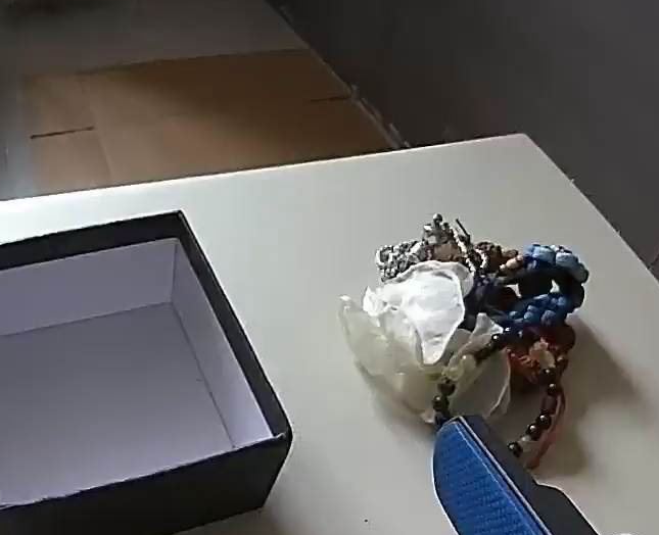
Nearer to camera: the spot at pixel (37, 402), or the spot at pixel (354, 38)?
a. the spot at pixel (37, 402)
b. the spot at pixel (354, 38)
a
I wonder if the spot at pixel (543, 373) is further away from the camera than the spot at pixel (358, 58).
a. Yes
b. No
b
Which is nearest the camera out of the spot at pixel (350, 2) and the spot at pixel (645, 234)?
a. the spot at pixel (645, 234)
b. the spot at pixel (350, 2)
a
Quick sanity check: the spot at pixel (5, 98) more than 50 cm out from the camera?
a. Yes
b. No
a
What's the straight distance from the spot at pixel (5, 98) over to the spot at pixel (354, 38)?
a. 138.5 cm
b. 74.2 cm
b
